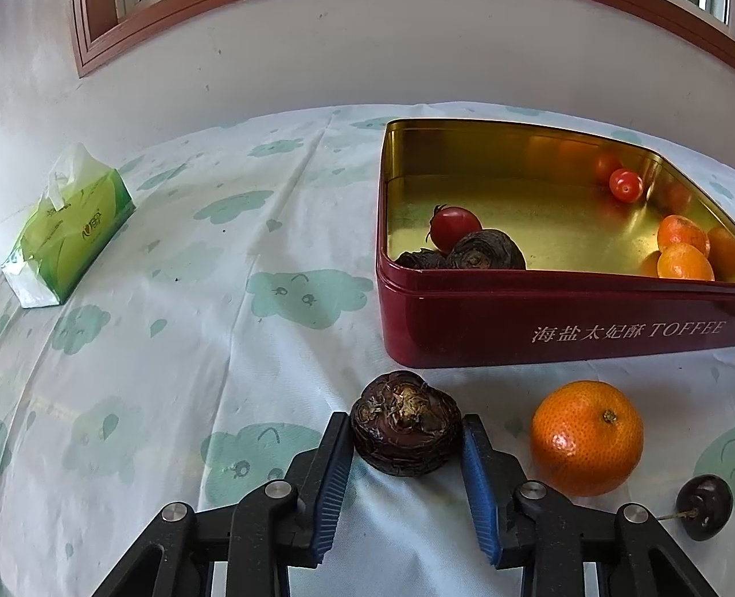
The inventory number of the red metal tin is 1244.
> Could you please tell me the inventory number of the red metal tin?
The inventory number of the red metal tin is 1244.
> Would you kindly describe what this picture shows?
A gripper is positioned around a round dark brown item on a cloud-patterned tablecloth, near a red tin holding small fruits, an orange citrus fruit, a dark cherry and a pack of tissues.
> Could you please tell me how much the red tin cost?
Sorry, I can't tell the tin's price from the photo.
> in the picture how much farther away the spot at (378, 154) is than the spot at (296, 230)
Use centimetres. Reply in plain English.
Relative to the spot at (296, 230), the spot at (378, 154) is further back by 8.2 centimeters.
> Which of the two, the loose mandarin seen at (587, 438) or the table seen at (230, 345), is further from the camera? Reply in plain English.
Between the loose mandarin seen at (587, 438) and the table seen at (230, 345), the more distant from the lens is the table.
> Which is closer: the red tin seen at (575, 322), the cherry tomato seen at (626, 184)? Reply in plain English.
From the camera's viewpoint, the closer of the red tin seen at (575, 322) and the cherry tomato seen at (626, 184) is the red tin.
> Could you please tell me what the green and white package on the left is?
A pack of tissues
